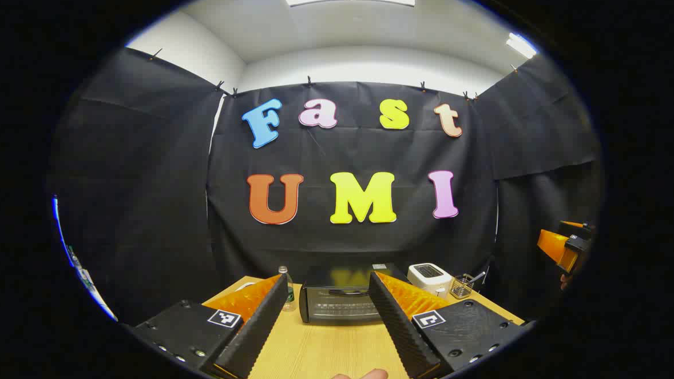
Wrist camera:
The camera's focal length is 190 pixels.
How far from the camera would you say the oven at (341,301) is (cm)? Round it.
41cm.
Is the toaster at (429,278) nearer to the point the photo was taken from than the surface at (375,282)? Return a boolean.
False
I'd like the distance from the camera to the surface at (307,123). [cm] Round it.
96cm.
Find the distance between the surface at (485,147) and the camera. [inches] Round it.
32in.
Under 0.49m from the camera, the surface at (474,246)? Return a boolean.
False
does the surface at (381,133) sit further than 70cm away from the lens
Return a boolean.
True
